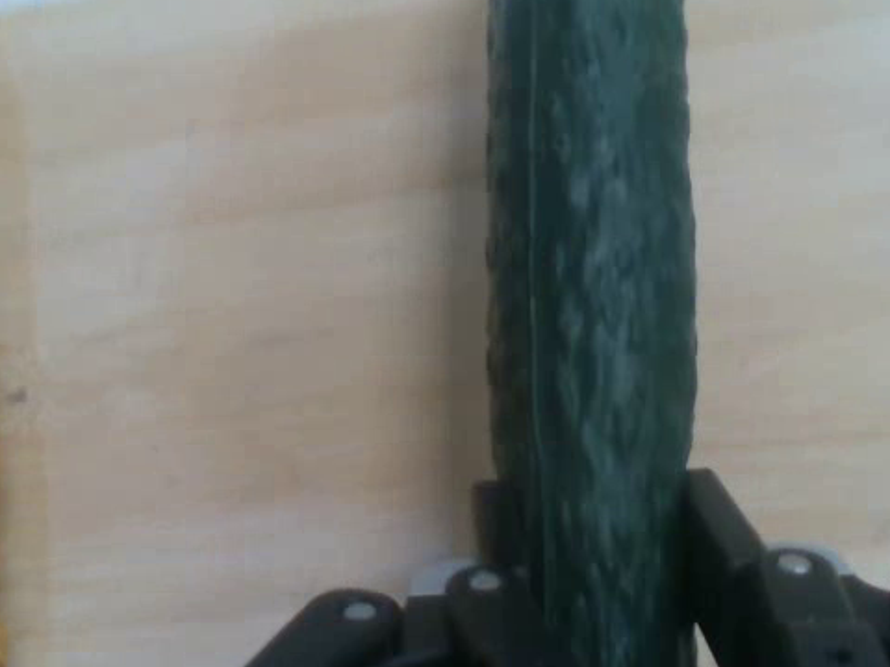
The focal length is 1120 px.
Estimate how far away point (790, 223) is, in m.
0.254
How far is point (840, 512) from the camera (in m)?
0.240
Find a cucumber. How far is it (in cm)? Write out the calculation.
Pixel: (592, 345)
Edge pixels: (490, 312), (694, 311)
Size in the image = sqrt((694 - 490)^2 + (312 - 311)^2) = 204 px
Physical size ≈ 3.2 cm
Distance = focal length * physical size / size in the image = 1120 * 3.2 / 204 = 17.6 cm
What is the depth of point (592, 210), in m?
0.173
